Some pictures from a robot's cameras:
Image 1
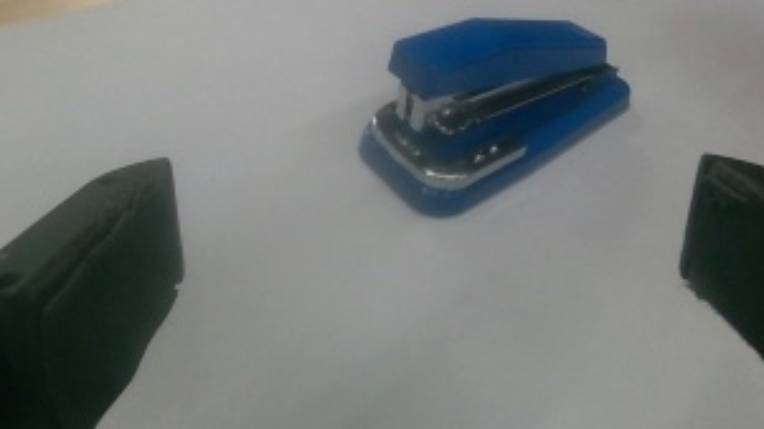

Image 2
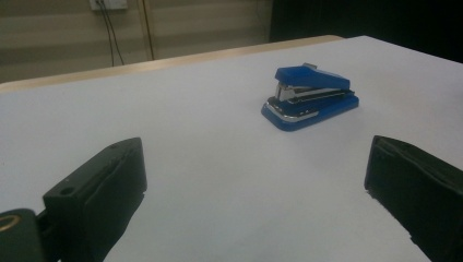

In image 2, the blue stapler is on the right.
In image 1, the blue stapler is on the right.
